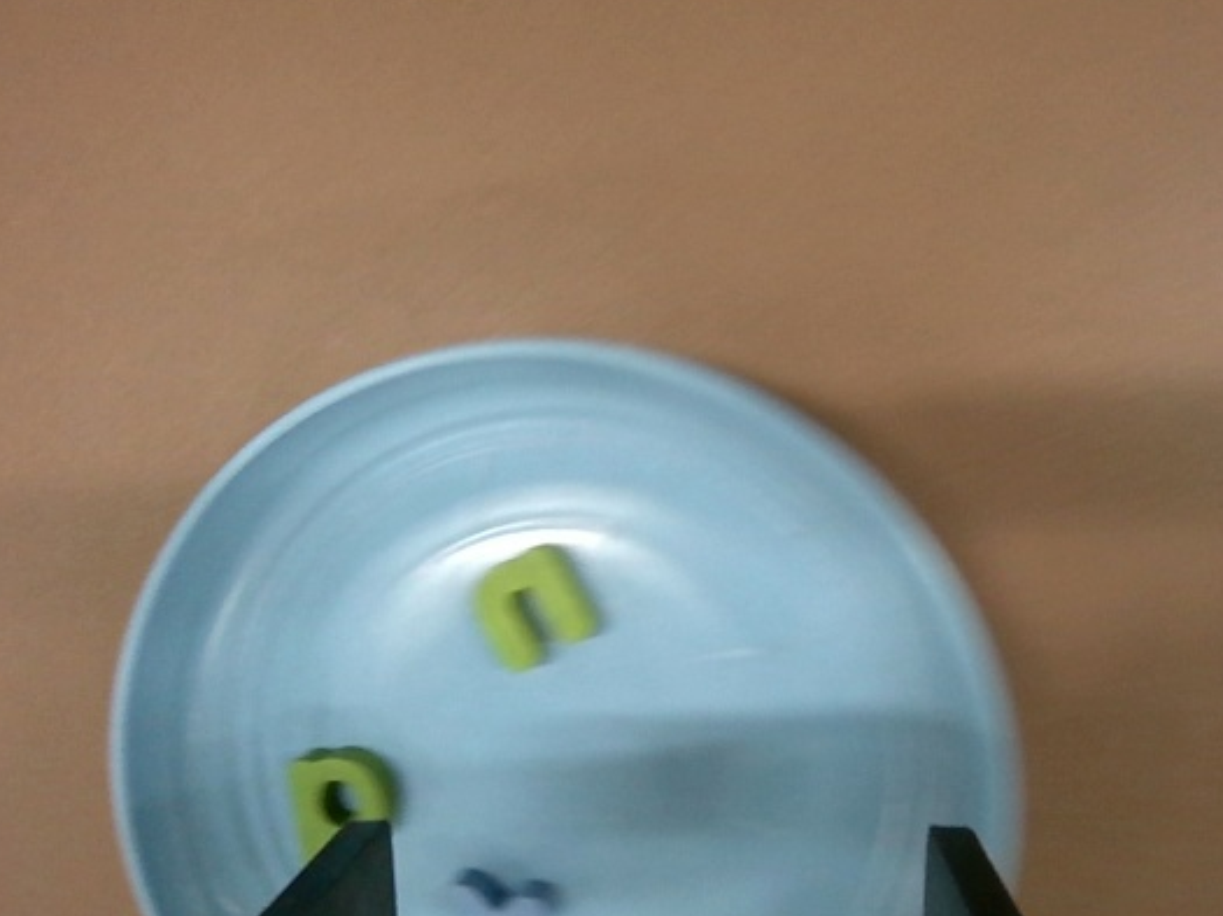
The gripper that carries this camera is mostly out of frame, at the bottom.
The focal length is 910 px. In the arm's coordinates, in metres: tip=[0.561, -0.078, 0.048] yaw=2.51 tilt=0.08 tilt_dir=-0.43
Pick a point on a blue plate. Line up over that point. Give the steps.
Blue plate: at (720, 770)
Spot straight below the gripper: (688, 774)
Offset right in the picture: about 0.008 m
Offset up in the picture: about 0.001 m
Picture right, in the arm's axes = (cos(yaw), sin(yaw)) = (cos(2.51), sin(2.51)) = (-0.807, 0.590)
Picture up, in the arm's axes = (-sin(yaw), cos(yaw)) = (-0.590, -0.807)
Move = offset right * picture right + offset up * picture up = 0.008 * (-0.807, 0.590) + 0.001 * (-0.590, -0.807) = (-0.007, 0.004) m
Goal = tip + move = (0.561, -0.078) + (-0.007, 0.004) = (0.554, -0.074) m
Length of the move = sqrt((-0.007)^2 + 0.004^2) = 0.008 m
Lined up to begin with (within 0.02 m)? 0.008 < 0.02, so yes
